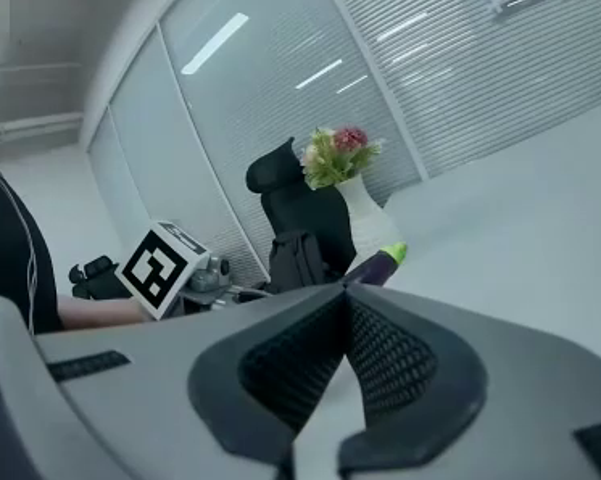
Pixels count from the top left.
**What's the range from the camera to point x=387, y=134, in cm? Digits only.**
87.1

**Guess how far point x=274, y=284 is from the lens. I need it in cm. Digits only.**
108.2

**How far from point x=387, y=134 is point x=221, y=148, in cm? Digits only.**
94.4

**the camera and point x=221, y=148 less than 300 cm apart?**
yes

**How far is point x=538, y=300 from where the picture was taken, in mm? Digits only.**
213

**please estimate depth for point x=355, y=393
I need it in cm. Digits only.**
28.7

